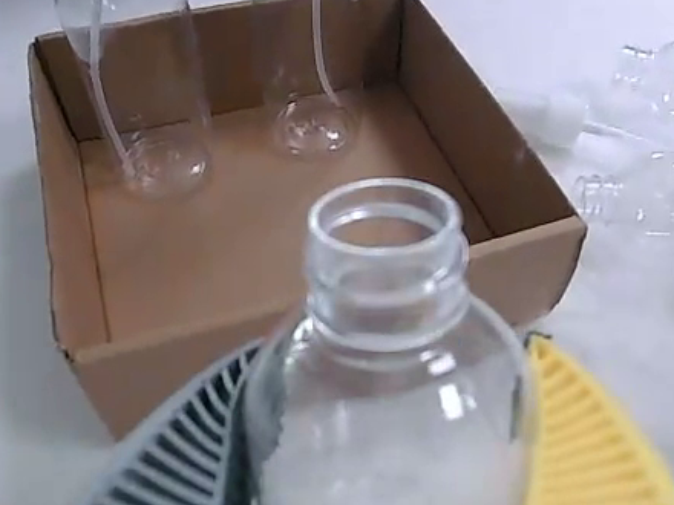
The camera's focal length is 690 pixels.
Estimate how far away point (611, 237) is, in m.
0.277
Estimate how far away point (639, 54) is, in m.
0.356
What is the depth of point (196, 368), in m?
0.194
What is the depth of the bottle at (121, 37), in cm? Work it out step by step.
Actual size: about 4.1 cm
Opposite edges: (74, 48), (192, 23)
Size in the image = sqrt((192 - 74)^2 + (48 - 23)^2) = 121 px
Distance = focal length * actual size / size in the image = 690 * 4.1 / 121 = 23.4 cm
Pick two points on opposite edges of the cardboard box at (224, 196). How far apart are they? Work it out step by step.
Actual size: about 15.9 cm
Opposite edges: (47, 246), (506, 118)
Size in the image = sqrt((506 - 47)^2 + (246 - 118)^2) = 477 px
